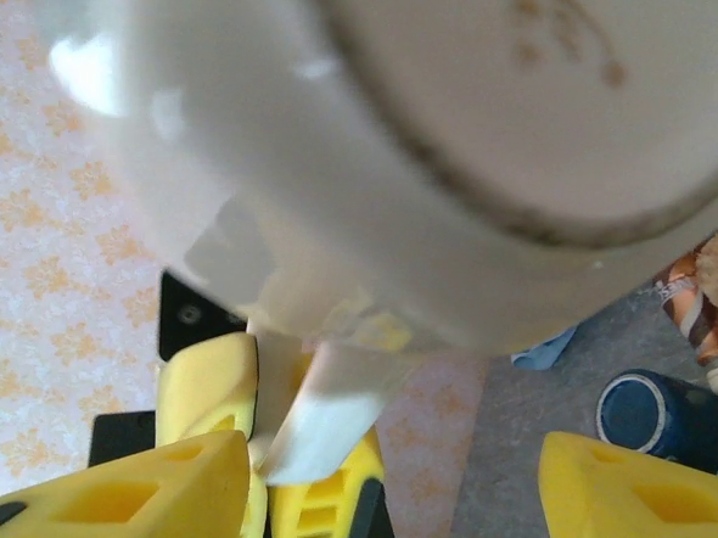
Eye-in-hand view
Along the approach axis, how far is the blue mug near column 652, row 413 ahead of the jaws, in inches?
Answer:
about 8.9 in
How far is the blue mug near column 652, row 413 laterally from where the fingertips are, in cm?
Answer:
right: 20.8 cm
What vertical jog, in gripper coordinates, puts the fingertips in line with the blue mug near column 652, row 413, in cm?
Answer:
down: 19.5 cm
